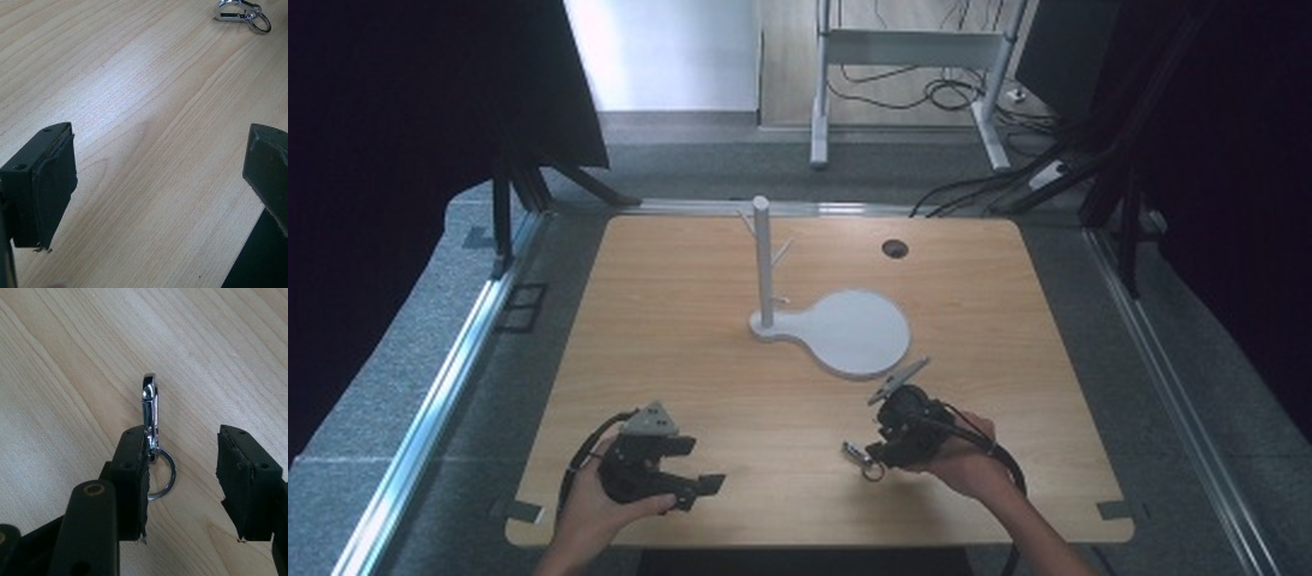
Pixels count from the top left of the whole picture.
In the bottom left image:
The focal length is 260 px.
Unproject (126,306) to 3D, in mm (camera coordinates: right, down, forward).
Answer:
(-10, -77, 161)

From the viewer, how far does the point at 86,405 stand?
15.6cm

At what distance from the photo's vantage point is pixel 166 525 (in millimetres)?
142

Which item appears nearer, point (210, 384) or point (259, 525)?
point (259, 525)

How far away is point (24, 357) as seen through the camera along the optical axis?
165 mm

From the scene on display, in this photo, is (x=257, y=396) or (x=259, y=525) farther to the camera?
(x=257, y=396)

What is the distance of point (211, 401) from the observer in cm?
14.8

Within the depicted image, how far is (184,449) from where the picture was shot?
0.146 m

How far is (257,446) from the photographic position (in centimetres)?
8.1

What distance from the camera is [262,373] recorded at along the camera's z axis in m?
0.146

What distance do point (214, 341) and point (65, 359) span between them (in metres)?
0.090

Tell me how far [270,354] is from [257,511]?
0.356ft

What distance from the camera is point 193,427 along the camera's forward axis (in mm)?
147

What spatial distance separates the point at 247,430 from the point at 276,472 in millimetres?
79

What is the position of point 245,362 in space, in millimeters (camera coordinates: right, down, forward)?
(59, -40, 148)

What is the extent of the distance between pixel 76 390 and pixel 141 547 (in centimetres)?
9.7

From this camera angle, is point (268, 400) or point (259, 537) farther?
point (268, 400)

